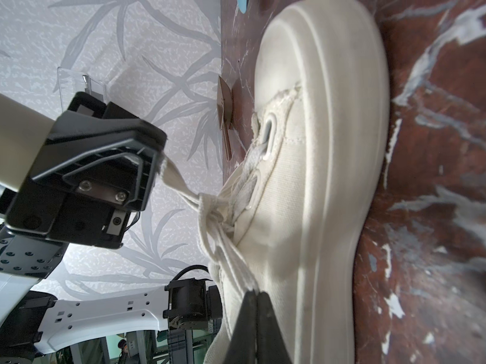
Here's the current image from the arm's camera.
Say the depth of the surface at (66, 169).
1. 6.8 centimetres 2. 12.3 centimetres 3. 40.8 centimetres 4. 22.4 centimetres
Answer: 2
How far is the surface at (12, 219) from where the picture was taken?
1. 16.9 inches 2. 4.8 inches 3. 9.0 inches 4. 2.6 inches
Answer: 2
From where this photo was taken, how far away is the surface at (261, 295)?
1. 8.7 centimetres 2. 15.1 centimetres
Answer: 1
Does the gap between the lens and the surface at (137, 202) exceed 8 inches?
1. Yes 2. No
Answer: 2
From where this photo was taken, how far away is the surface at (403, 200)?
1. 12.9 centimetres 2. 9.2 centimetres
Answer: 2
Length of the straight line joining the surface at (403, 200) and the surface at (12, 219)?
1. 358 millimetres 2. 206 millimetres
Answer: 2
